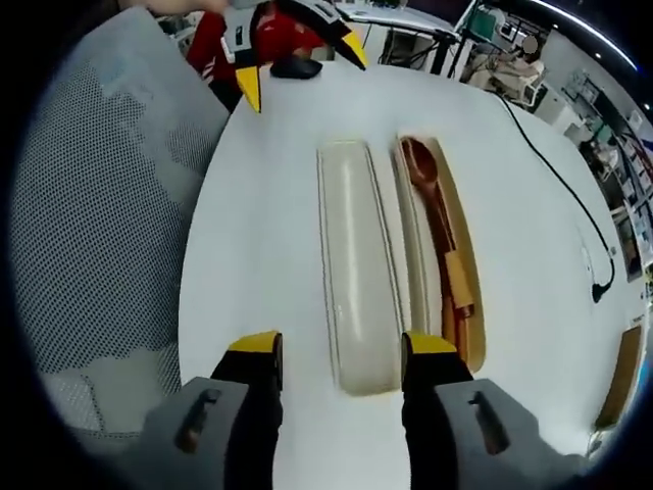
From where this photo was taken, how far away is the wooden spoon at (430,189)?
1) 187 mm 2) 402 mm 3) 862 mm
1
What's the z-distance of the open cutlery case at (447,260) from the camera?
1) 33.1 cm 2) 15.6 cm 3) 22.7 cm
2
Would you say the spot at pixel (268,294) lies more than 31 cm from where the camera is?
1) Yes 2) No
2
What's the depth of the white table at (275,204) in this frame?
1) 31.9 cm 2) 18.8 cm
2
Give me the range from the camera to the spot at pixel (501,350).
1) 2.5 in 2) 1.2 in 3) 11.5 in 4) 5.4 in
4
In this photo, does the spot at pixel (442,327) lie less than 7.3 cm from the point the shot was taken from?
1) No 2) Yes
1
